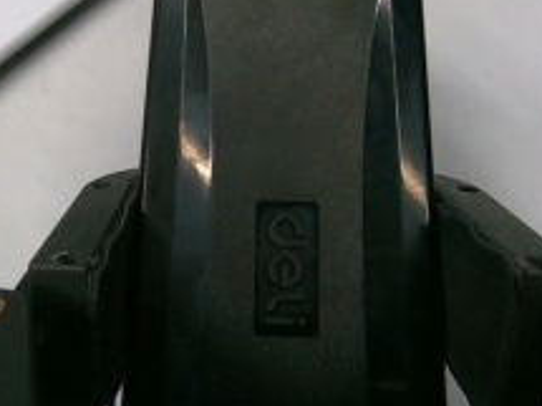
Q: Give an estimate of the distance between pixel [64, 13] and the black eraser at pixel [281, 180]. (Unit: cm)
A: 10.8 cm.
Q: How far off is the black eraser at pixel [281, 180] from whoever took this picture, in cm?
A: 8.0 cm.
Q: What's the depth of pixel [238, 334] in this frame, in cm?
A: 7.6 cm.
Q: Tell me how far it is between pixel [497, 142] and pixel [200, 316]. (Unit: cm)
A: 10.4 cm.
Q: How much farther from the viewer is pixel [497, 142] than pixel [200, 316], in cm?
A: 7.2 cm.
